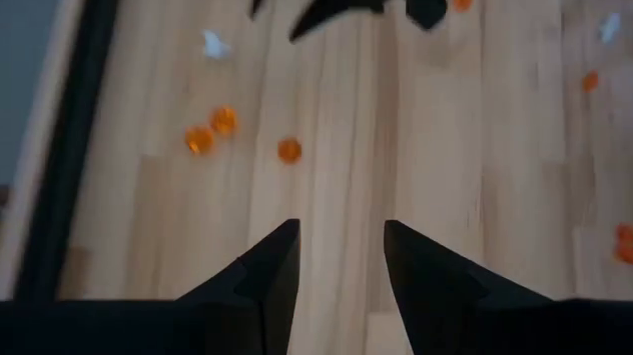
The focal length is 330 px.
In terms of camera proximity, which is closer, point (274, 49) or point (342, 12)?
point (342, 12)

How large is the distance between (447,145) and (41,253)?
1.224 feet

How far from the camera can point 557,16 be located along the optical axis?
0.445m

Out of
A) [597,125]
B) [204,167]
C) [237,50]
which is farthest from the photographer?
[597,125]

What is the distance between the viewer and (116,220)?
0.255 metres

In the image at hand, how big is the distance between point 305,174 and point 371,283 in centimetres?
12.1

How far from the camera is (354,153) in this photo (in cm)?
32.3

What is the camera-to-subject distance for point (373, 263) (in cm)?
31.1

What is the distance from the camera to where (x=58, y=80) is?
0.247m

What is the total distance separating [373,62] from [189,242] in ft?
0.835

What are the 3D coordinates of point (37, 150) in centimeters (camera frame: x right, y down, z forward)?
(-20.4, -2.0, 23.7)

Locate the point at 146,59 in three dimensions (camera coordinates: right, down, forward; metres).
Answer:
(-0.147, -0.102, 0.280)

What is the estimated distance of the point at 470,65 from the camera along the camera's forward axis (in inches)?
15.19

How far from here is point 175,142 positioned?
0.907 feet

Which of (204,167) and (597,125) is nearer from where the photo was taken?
(204,167)

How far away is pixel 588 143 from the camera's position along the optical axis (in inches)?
16.73

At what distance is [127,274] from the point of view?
251mm

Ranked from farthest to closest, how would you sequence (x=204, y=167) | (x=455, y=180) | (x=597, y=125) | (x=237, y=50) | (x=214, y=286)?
(x=597, y=125) > (x=455, y=180) > (x=237, y=50) > (x=204, y=167) > (x=214, y=286)

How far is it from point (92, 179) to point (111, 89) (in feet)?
0.250

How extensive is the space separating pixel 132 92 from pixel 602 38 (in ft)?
2.025

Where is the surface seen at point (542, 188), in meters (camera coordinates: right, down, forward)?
(0.276, 0.013, 0.389)

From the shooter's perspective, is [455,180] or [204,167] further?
[455,180]

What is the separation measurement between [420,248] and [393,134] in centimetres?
27.1
